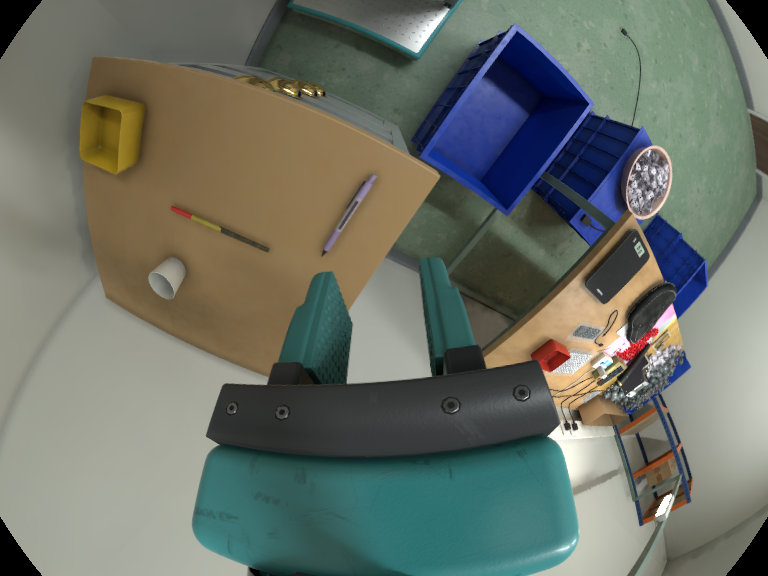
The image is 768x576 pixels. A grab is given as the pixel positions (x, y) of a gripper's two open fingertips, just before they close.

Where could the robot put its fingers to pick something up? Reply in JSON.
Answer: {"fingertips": [[114, 115], [119, 85]]}

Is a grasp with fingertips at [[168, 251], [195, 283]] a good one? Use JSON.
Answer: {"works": false, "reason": "slips"}

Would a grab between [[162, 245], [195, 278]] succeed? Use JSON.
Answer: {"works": false, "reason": "slips"}

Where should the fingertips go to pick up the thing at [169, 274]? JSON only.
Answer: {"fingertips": [[158, 256], [189, 281]]}

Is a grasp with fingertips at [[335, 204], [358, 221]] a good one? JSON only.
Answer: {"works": true}

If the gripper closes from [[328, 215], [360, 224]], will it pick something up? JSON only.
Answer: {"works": true}

